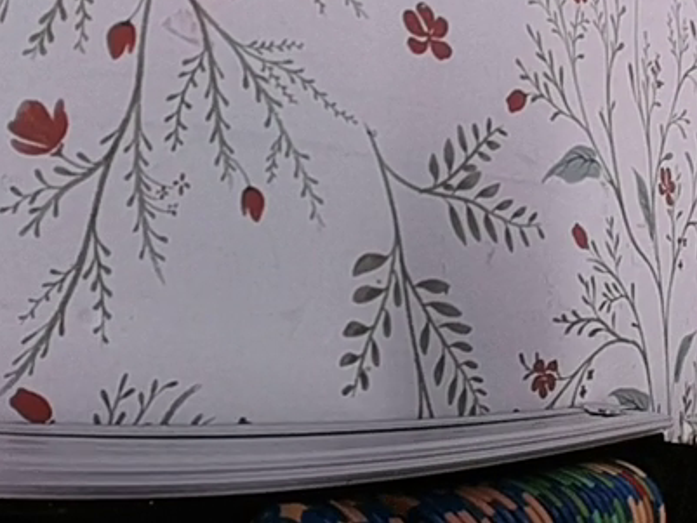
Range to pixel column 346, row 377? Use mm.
Depth: 136 millimetres.
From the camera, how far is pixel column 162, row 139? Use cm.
It's 11.3 centimetres away.
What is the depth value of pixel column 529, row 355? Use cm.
Close to 17.0 centimetres.
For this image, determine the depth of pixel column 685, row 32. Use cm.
It's 23.6 centimetres away.
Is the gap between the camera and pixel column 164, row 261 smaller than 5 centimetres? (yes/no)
No.
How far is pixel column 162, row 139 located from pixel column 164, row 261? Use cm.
I'd say 2.4 centimetres.
